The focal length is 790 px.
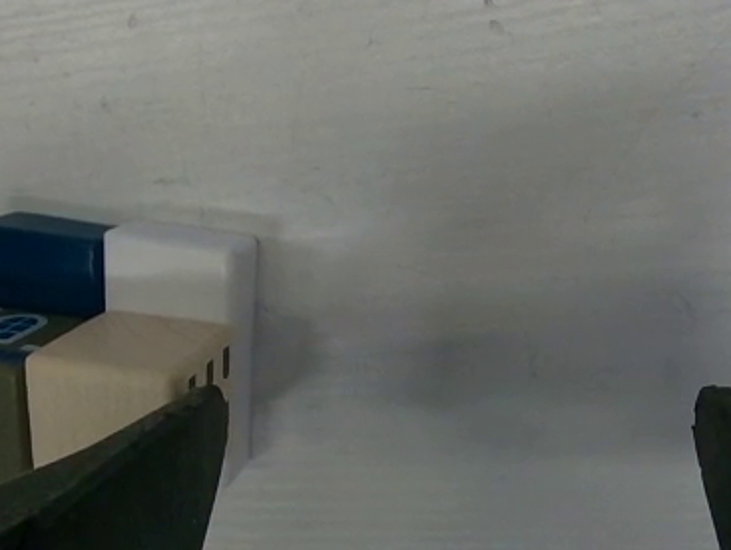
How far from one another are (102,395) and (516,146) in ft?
0.311

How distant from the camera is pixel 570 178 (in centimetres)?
16.1

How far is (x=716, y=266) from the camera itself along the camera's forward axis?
15.7 cm

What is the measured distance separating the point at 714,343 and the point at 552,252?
0.133 ft

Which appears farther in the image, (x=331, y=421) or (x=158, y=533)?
(x=331, y=421)

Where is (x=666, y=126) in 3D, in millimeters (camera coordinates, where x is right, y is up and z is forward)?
(61, 30, 153)

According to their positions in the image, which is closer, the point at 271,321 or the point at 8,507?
the point at 8,507

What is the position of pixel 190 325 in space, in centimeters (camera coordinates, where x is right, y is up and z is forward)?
(-3.7, -1.1, 17.5)

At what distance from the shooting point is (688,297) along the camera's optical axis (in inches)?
6.32

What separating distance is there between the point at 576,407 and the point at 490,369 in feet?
0.070

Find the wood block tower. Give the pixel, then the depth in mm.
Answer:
(128, 373), 153 mm

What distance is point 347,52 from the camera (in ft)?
0.544

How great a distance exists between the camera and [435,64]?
0.531 ft

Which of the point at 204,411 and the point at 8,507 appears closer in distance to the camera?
the point at 8,507

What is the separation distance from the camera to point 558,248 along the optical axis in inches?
6.49

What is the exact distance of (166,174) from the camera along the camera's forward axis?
0.601ft

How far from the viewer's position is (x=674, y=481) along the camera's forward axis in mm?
172

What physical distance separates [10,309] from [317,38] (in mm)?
89
